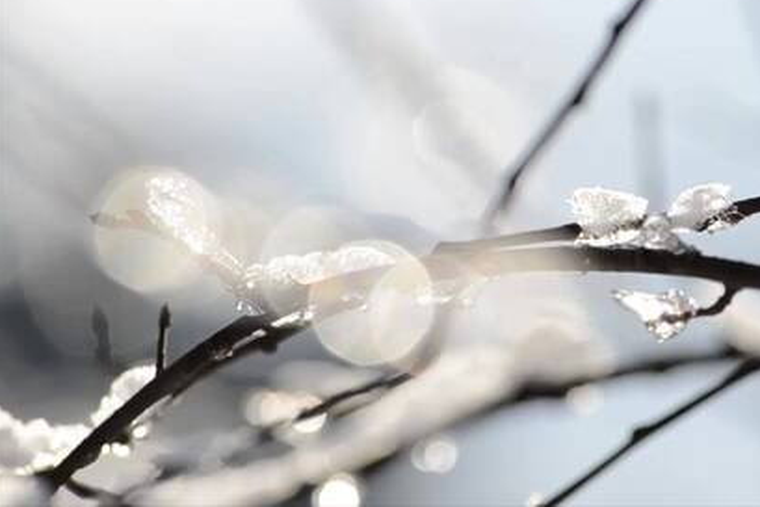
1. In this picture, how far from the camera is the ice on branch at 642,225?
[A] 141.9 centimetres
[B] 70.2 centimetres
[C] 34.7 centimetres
C
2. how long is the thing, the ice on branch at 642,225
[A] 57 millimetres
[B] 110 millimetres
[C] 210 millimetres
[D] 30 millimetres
D
